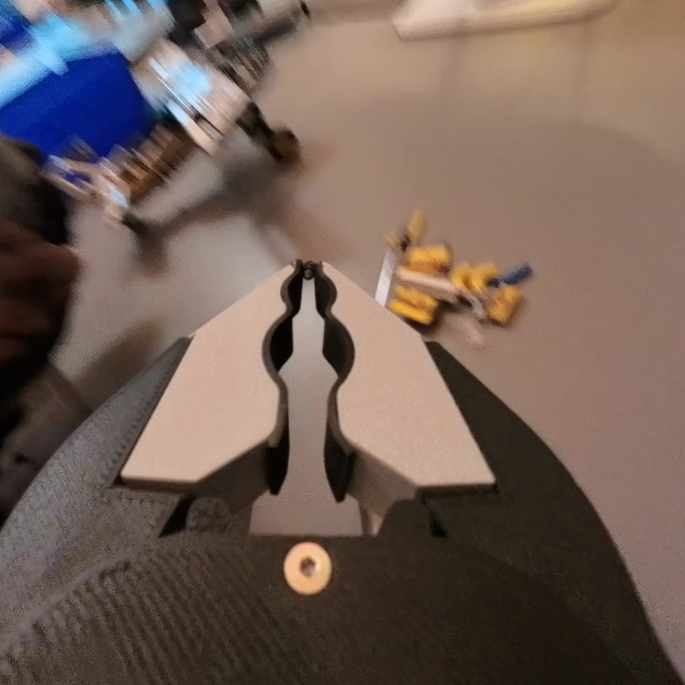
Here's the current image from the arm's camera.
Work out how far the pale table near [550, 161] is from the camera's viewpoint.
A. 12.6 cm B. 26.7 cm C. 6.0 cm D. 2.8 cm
B.
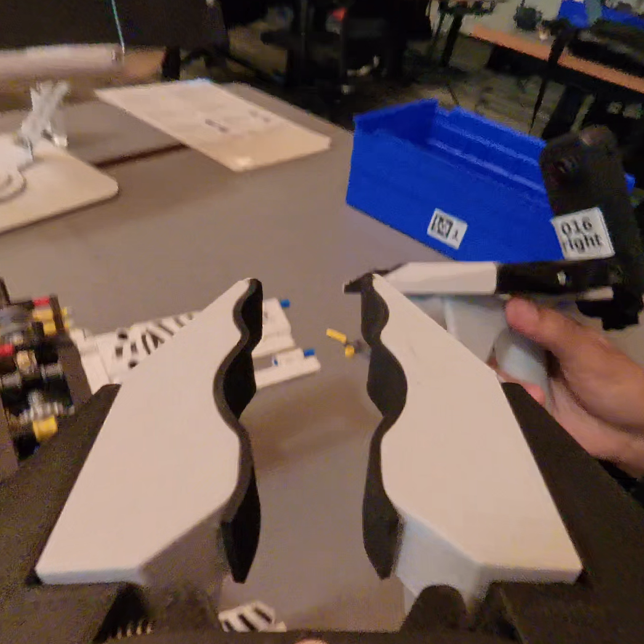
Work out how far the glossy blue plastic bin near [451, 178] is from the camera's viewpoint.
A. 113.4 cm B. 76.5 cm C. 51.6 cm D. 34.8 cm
C.
